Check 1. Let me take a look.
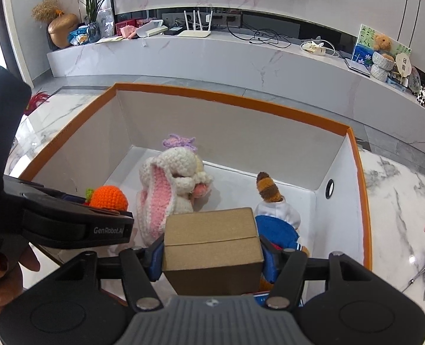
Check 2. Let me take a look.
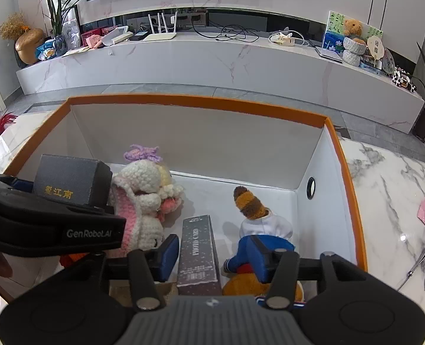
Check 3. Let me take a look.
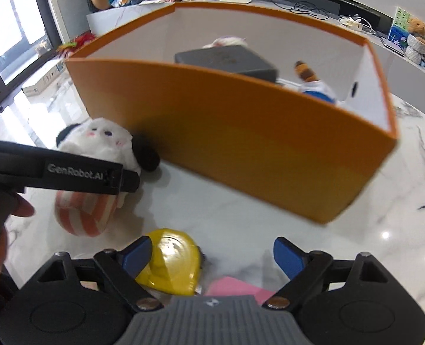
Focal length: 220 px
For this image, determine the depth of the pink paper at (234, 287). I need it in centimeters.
13.7 cm.
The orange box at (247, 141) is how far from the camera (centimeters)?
15.0 cm.
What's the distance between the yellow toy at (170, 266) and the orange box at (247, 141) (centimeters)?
10.3 cm.
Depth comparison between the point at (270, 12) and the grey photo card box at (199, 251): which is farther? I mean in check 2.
The point at (270, 12).
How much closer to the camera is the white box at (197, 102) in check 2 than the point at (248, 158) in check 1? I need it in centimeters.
7.9 cm.
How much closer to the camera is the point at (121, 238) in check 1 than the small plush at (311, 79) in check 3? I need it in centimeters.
7.4 cm.
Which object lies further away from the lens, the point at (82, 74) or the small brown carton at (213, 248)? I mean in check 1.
The point at (82, 74).
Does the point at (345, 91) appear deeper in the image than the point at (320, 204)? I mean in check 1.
Yes.
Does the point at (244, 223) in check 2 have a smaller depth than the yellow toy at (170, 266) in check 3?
No.
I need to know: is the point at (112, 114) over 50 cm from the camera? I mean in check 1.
No.
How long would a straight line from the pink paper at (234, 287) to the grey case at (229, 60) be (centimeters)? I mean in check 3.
18.1 cm.
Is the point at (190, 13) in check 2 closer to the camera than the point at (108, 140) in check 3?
No.
